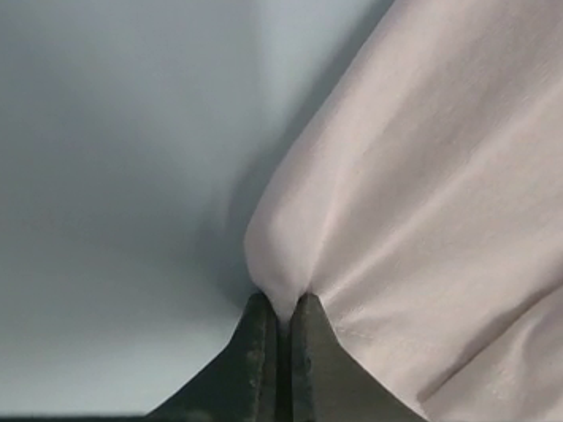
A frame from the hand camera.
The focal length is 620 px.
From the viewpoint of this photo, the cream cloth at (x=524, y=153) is 146 mm away.
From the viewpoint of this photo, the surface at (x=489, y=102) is 134 mm away.
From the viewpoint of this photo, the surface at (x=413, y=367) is 179 mm away.
